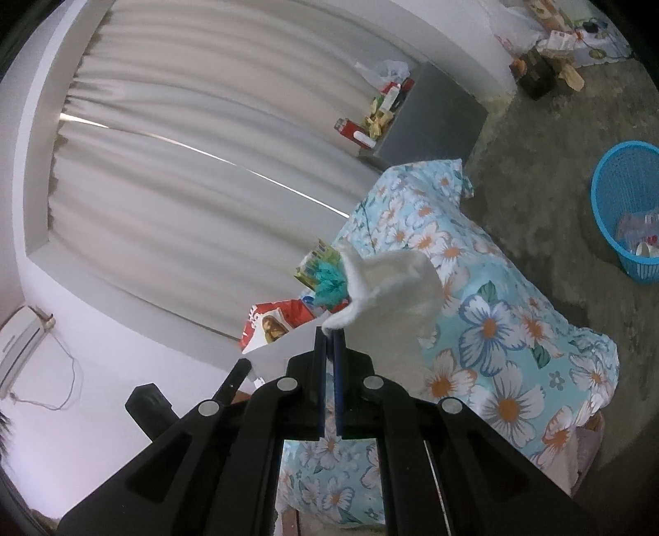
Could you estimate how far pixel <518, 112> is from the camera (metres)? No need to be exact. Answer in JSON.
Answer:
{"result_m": 0.69}
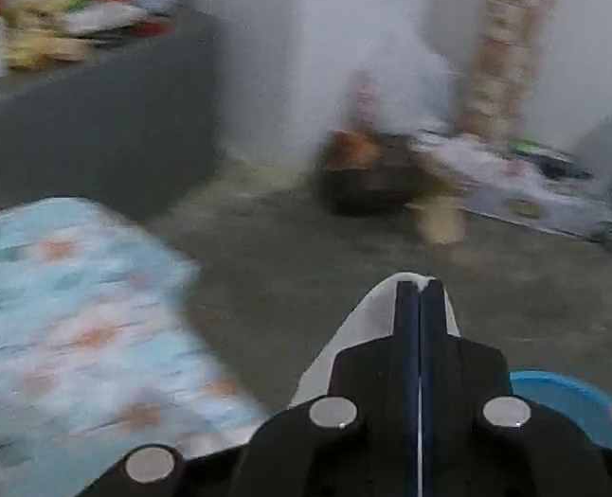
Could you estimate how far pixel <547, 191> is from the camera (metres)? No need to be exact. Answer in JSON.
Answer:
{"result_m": 1.28}
